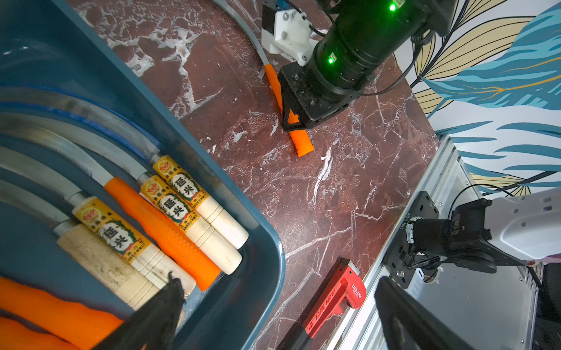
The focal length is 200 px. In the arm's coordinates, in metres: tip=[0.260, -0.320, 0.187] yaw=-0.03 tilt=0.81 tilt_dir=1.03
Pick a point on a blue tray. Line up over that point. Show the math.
Blue tray: pixel (53, 52)
Where the gripper would land: (222, 248)
Error right in the picture ≈ -0.171 m
Error up in the picture ≈ 0.182 m
Picture right, in the arm's axes = (cos(yaw), sin(yaw)) = (cos(-0.03), sin(-0.03)) = (1.000, -0.030)
Picture up, in the arm's axes = (-sin(yaw), cos(yaw)) = (0.030, 1.000)
Move = error right × picture right + error up × picture up = -0.171 × (1.000, -0.030) + 0.182 × (0.030, 1.000) = (-0.166, 0.187) m
New position = tip + move = (0.260, -0.320) + (-0.166, 0.187) = (0.094, -0.133) m
Distance to move = √((-0.166)² + 0.187²) = 0.250 m
Already lined up (within 0.02 m)? 0.250 ≥ 0.02, so no
